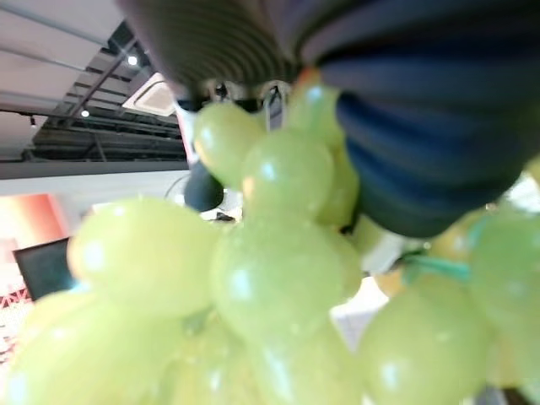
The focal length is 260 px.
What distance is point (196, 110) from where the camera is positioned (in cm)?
10.0

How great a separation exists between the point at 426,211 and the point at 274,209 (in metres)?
0.04

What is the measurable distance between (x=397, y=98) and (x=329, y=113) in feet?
0.09

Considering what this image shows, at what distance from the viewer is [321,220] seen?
7.9 cm

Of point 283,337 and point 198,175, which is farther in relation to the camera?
point 198,175

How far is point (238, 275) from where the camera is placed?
60mm

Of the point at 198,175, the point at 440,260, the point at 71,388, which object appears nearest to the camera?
the point at 71,388

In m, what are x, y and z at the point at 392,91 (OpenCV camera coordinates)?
(0.022, -0.024, 0.051)

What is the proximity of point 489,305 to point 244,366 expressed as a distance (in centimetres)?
6.6

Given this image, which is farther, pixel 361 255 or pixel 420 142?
pixel 361 255

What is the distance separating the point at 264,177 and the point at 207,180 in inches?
1.82

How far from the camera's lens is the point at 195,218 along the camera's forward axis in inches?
2.73

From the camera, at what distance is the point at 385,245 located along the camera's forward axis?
0.251 feet

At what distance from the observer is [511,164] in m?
0.05

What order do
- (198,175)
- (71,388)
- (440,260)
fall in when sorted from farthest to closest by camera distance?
(198,175) > (440,260) > (71,388)

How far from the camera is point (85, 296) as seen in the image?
6.6cm

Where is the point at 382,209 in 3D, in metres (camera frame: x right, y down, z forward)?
(0.027, -0.002, 0.067)

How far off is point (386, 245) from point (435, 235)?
1.3 cm

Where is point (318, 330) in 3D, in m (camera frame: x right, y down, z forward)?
(0.010, 0.028, 0.065)

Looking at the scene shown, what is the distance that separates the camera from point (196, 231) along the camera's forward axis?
2.65 inches

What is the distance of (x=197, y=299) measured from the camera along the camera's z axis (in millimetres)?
64

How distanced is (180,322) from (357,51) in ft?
0.24

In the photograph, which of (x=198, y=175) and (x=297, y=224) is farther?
(x=198, y=175)
